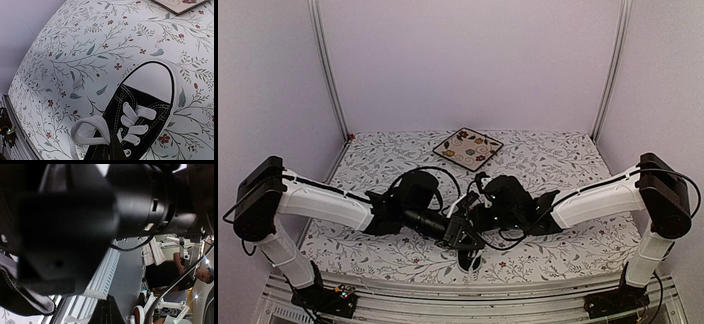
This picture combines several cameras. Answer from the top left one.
point-to-point distance the black sneaker @ column 144, row 110–the spot at column 194, row 46:
15.7 cm.
point-to-point distance the spot at column 96, row 30–the spot at column 170, row 15:
18.8 cm.
point-to-point distance the spot at column 186, row 110–the spot at column 159, row 136:
5.6 cm.
point-to-point distance the spot at column 200, row 56–the spot at column 125, row 55:
14.1 cm.
camera-to-black sneaker @ column 144, row 110 distance:
12.0 cm.
deeper of the spot at column 159, row 136 and the spot at column 125, row 55:
The spot at column 125, row 55.
the spot at column 96, row 30 or the spot at column 200, row 56 farther away:
The spot at column 96, row 30.
